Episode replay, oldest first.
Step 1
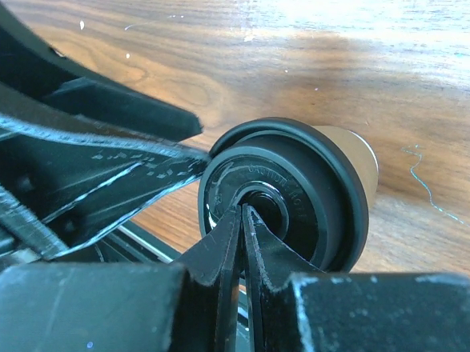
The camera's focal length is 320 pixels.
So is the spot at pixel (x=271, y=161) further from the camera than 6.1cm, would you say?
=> Yes.
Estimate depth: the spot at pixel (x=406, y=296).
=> ~3.2cm.
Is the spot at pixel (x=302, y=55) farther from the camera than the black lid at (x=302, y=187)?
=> Yes.
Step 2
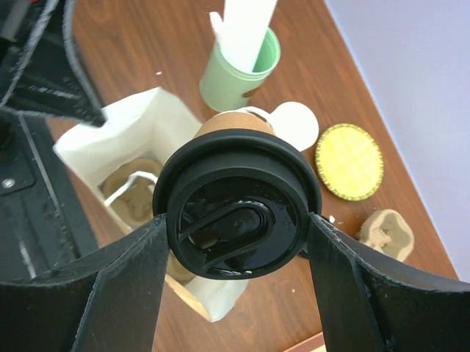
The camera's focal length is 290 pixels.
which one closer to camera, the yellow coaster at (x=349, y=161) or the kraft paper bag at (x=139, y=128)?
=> The kraft paper bag.
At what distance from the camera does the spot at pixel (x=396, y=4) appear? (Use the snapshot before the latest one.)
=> ~17.7cm.
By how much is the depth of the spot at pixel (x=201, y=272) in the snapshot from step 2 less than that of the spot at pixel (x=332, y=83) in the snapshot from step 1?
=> 6.2cm.
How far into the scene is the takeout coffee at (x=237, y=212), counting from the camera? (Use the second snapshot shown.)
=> ~13.9cm.
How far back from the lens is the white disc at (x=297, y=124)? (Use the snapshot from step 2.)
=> ~51.1cm.
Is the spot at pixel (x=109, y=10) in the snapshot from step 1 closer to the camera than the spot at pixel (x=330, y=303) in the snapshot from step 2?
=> No.
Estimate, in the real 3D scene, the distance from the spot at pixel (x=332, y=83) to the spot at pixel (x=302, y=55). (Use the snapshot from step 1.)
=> ~3.0cm.
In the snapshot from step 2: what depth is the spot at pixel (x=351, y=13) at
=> ~70.3cm.
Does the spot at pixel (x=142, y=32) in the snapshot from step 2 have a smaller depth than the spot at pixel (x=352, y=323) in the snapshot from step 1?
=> No.
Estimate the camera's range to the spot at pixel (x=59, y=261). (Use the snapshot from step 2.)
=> ~46.0cm.
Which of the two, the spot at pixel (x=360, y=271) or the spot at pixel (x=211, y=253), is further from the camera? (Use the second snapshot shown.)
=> The spot at pixel (x=211, y=253).
